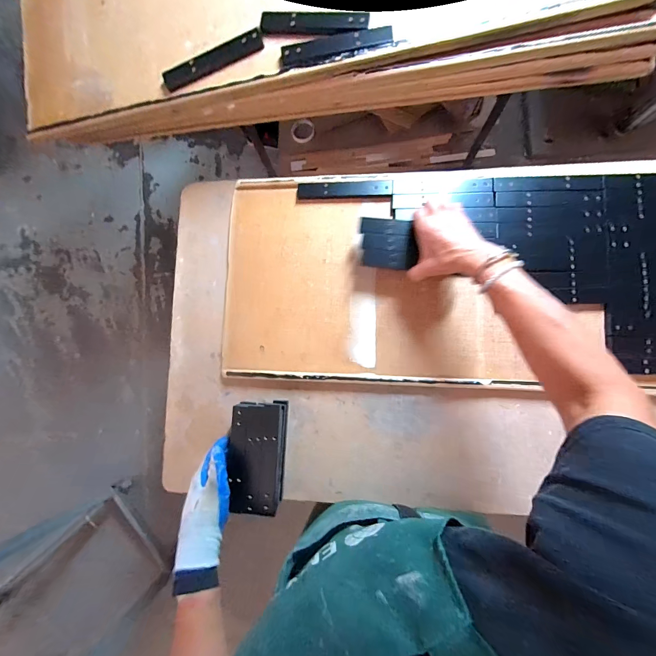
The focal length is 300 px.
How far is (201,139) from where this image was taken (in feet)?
5.132

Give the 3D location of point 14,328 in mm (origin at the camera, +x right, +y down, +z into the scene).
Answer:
(-1864, 1, 1807)

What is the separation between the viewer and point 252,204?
63.2 centimetres

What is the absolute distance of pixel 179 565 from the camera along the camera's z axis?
439 mm

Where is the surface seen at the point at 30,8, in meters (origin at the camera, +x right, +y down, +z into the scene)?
(-0.592, -0.636, 0.604)

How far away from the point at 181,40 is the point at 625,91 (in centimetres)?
151.8

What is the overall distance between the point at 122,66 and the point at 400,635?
0.870 m

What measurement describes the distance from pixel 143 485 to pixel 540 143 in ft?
8.301

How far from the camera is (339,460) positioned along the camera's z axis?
1.911 feet

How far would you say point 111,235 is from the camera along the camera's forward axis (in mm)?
1626

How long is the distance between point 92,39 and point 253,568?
1289mm

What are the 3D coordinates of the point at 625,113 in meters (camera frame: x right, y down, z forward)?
(1.141, -0.820, 1.164)

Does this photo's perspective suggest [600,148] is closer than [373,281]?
No

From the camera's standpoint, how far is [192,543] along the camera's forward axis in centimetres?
45.1

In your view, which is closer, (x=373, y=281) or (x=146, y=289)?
(x=373, y=281)

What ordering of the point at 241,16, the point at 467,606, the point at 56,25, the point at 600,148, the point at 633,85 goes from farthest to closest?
the point at 600,148 > the point at 633,85 > the point at 56,25 > the point at 241,16 > the point at 467,606

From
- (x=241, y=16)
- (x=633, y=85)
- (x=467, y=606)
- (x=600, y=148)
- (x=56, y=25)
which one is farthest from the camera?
(x=600, y=148)

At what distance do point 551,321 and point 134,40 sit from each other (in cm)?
83.2

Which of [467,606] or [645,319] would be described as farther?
[645,319]

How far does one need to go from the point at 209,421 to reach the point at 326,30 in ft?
2.432

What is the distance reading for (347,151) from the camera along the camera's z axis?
1.263 meters

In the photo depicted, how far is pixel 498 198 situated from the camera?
57.5cm

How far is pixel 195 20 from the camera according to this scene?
0.552 m
